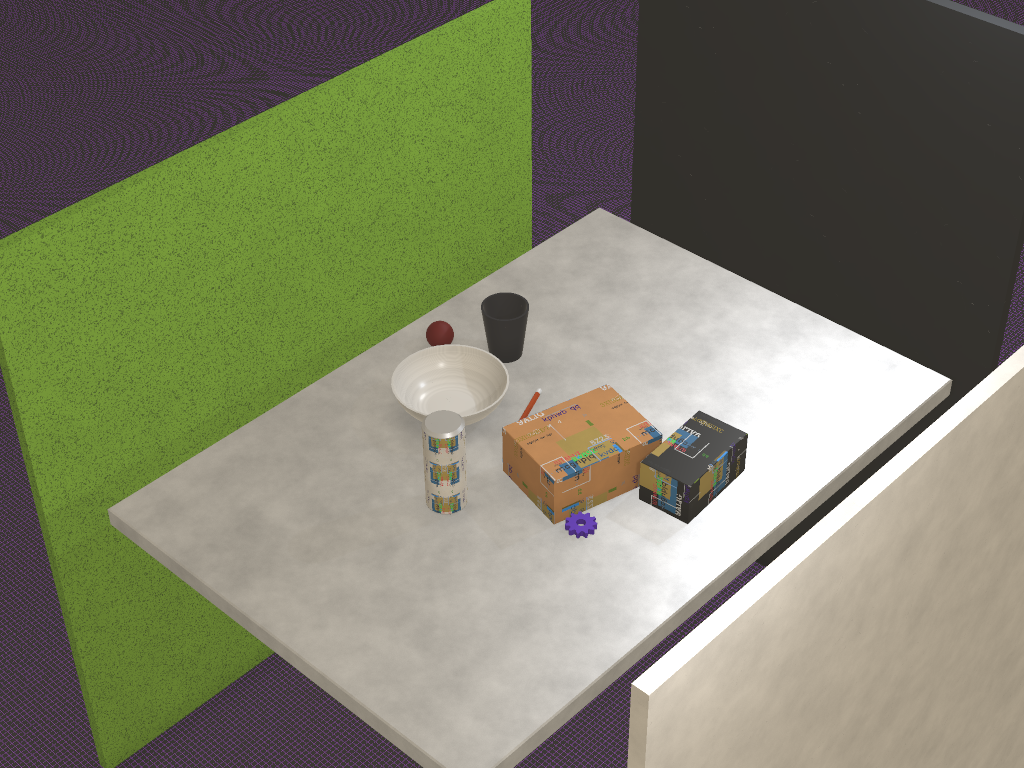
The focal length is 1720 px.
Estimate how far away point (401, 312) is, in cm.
272.3
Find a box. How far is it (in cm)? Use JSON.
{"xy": [578, 452], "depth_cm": 215.1}
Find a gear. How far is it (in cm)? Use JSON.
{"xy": [583, 529], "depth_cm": 213.9}
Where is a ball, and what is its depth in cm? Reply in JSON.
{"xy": [439, 333], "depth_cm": 241.5}
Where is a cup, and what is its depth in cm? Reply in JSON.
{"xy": [505, 325], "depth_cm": 236.3}
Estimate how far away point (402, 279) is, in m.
2.69
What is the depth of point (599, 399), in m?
2.23
